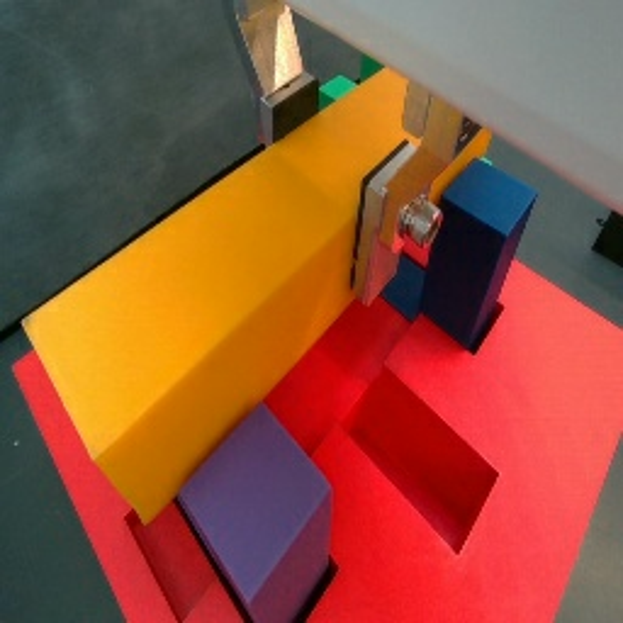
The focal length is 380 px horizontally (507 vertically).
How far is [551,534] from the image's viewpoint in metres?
0.147

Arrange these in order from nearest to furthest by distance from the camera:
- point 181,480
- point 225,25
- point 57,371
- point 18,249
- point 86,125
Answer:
point 57,371
point 181,480
point 18,249
point 86,125
point 225,25

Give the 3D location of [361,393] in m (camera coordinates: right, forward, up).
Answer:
(0.029, 0.192, -0.030)

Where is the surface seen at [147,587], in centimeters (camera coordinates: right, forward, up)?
(-5.9, 14.1, -7.7)

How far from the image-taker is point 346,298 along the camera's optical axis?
0.454ft

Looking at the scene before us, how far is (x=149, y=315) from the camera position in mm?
94

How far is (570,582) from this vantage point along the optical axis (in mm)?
185

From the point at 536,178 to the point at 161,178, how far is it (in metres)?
0.339

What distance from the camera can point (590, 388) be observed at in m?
0.178

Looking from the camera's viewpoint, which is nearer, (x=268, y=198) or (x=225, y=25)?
(x=268, y=198)

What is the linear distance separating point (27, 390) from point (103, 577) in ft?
0.264

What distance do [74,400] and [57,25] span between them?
0.306 m

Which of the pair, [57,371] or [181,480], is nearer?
[57,371]

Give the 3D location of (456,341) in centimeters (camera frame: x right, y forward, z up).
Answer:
(7.7, 19.3, -1.1)

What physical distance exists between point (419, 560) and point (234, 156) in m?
0.308

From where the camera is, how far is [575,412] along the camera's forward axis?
172 mm

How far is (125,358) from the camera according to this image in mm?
87

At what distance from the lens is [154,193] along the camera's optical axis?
325 millimetres

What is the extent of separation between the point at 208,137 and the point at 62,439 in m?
0.243

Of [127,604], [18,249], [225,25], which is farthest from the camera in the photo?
[225,25]

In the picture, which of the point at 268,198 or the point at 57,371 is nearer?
the point at 57,371

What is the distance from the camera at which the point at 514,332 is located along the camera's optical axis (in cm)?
19.5

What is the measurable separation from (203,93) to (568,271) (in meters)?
0.326
